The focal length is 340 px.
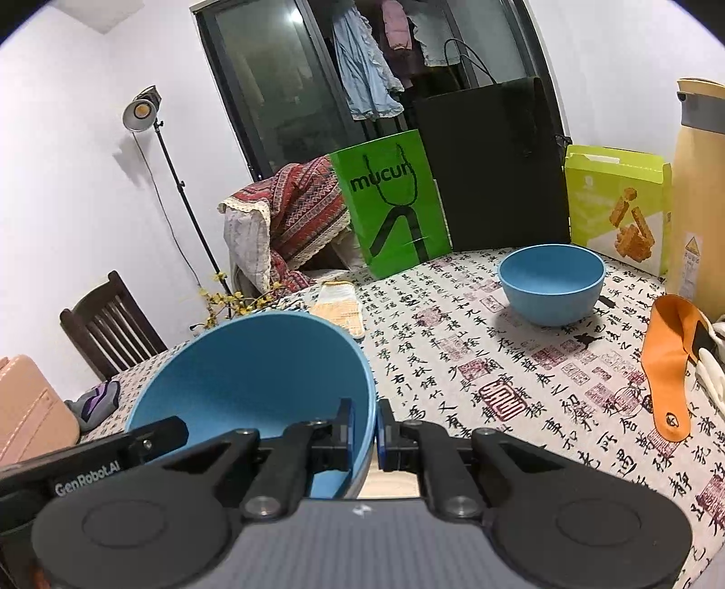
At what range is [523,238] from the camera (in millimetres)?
621

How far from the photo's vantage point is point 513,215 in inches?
23.73

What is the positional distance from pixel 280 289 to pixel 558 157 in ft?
2.91

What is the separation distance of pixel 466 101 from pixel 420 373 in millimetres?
504

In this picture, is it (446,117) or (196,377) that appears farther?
(446,117)

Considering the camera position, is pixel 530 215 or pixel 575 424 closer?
pixel 575 424

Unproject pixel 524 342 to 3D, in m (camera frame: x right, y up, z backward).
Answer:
(0.208, -0.019, -0.399)

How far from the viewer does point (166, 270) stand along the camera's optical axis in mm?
1644

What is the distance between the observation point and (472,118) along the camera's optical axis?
0.52m

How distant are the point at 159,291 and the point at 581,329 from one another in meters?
1.76

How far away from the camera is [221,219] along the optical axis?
175.5 cm

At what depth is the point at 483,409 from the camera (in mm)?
336

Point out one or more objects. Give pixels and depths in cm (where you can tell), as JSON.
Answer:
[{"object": "tan bottle", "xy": [700, 190]}, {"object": "smaller blue bowl", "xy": [552, 283], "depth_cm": 45.0}, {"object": "orange shoehorn", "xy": [671, 358]}, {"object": "green snack box", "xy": [619, 204], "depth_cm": 41.4}]

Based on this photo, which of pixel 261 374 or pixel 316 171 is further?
pixel 316 171

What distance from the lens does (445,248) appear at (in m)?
0.71

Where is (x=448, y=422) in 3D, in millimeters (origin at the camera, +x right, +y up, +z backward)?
(89, -100, -339)

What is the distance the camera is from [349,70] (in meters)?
2.16

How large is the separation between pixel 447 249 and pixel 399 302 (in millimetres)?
211
